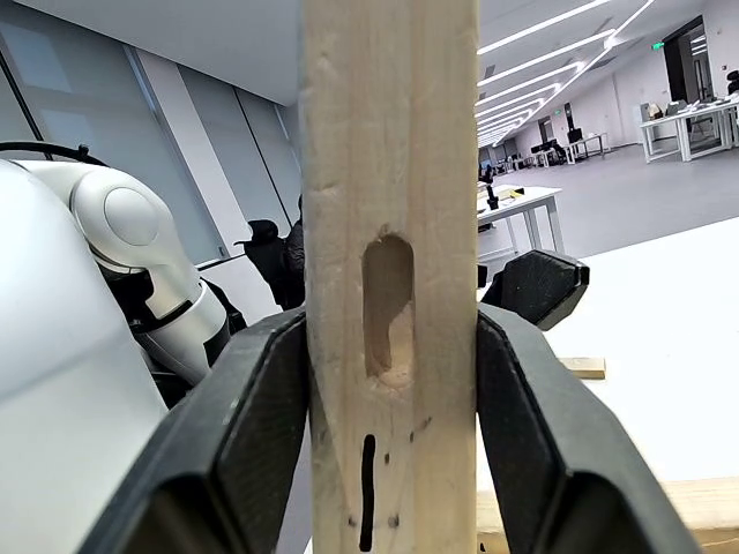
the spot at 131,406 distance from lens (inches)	8.0
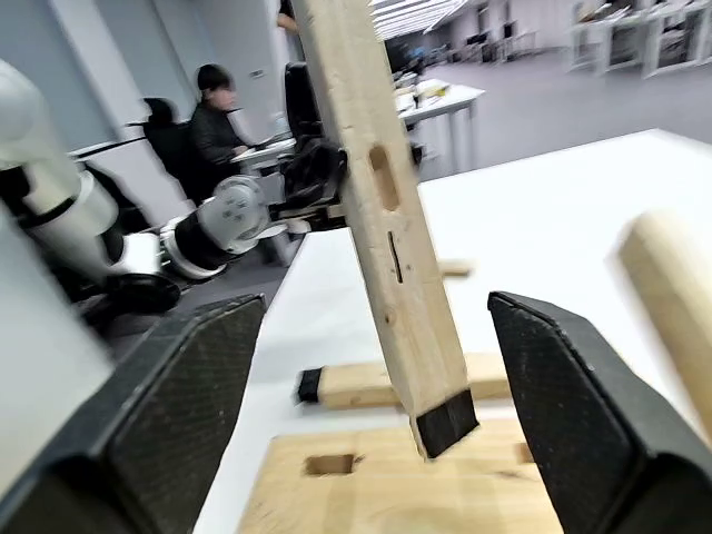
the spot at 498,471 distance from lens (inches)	8.1
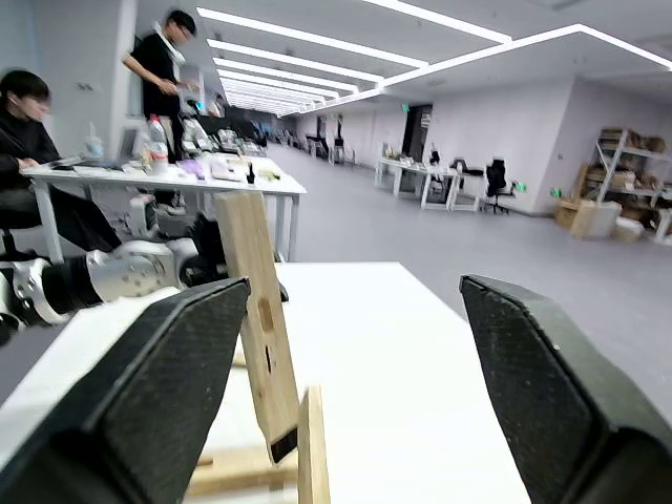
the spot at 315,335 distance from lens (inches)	22.4
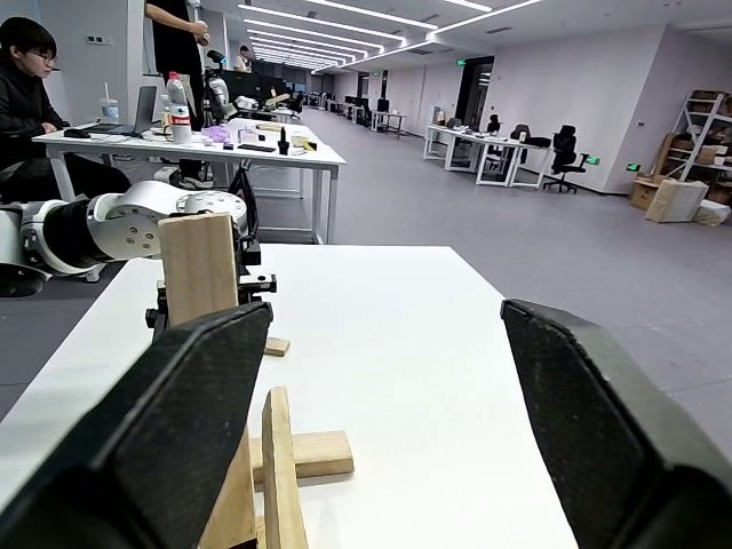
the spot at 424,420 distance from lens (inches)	15.8
